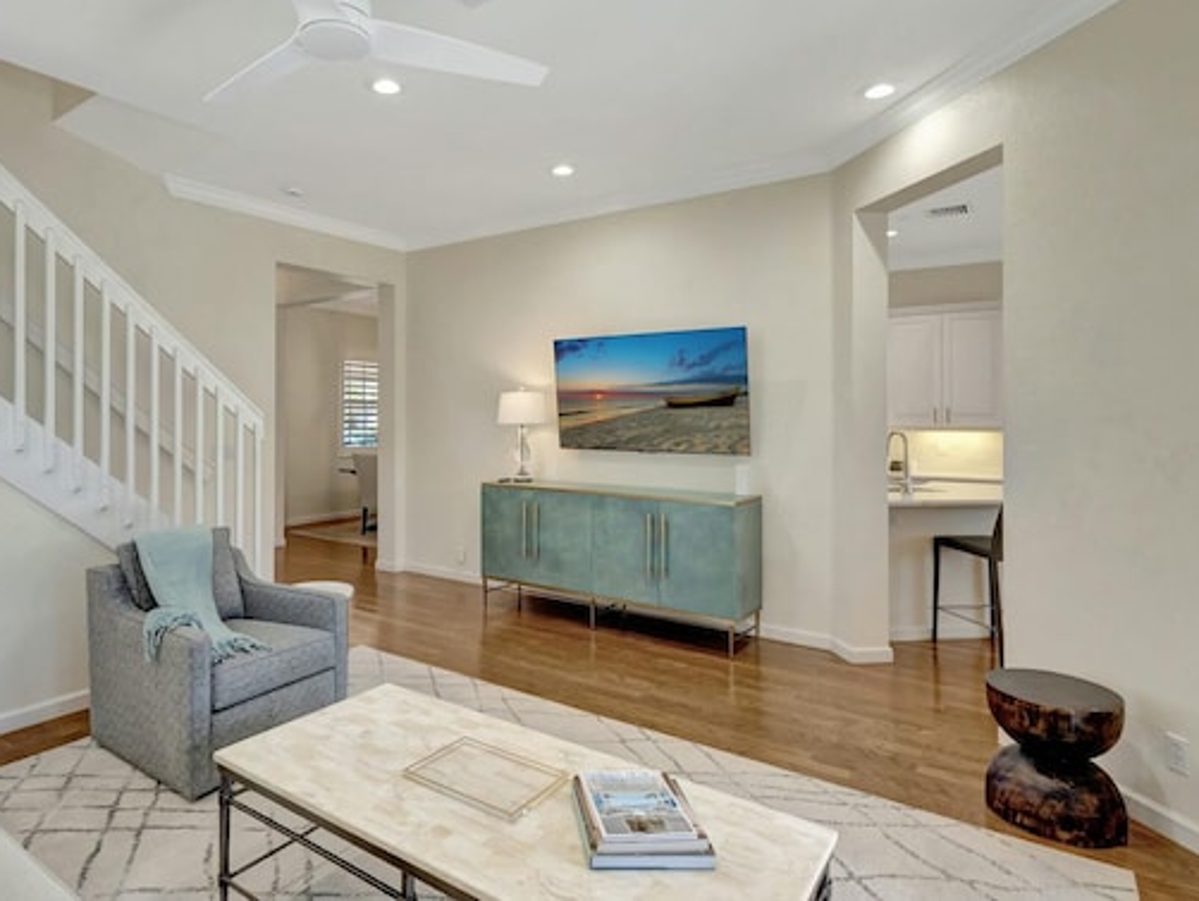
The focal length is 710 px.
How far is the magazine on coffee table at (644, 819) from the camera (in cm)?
150.9
